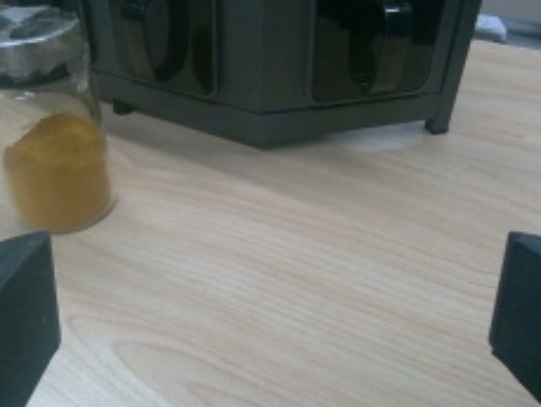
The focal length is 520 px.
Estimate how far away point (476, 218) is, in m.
0.293
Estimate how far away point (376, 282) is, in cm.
25.6
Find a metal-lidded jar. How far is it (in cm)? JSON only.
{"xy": [24, 53], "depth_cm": 22.5}
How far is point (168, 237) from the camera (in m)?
0.284
